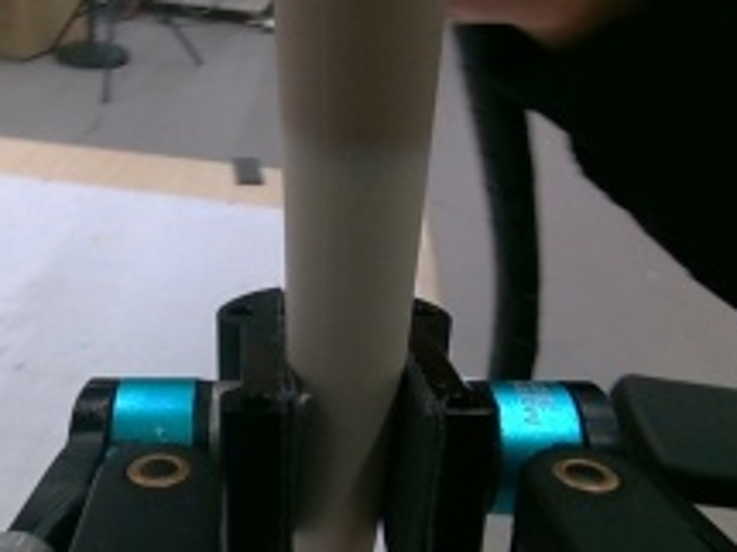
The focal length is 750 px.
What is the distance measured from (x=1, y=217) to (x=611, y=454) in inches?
16.94

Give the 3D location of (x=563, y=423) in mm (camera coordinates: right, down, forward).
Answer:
(21, 16, 84)

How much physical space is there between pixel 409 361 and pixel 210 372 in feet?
0.872

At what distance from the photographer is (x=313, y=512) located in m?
0.090

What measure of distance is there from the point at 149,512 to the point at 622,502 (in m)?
0.043

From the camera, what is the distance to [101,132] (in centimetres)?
213.2

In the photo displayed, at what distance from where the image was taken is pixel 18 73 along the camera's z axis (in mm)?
2459

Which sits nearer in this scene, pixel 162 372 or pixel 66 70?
pixel 162 372

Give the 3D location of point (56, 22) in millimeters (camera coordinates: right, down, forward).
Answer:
(-1167, -951, 2690)

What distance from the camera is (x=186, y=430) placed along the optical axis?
8.1cm

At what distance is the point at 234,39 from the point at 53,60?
0.814 metres

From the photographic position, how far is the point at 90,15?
2.757 m

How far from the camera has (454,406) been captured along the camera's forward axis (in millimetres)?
81

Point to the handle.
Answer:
(358, 252)

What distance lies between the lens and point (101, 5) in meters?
2.872

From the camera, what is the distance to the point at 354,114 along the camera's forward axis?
68 millimetres

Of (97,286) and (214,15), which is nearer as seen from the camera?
(97,286)
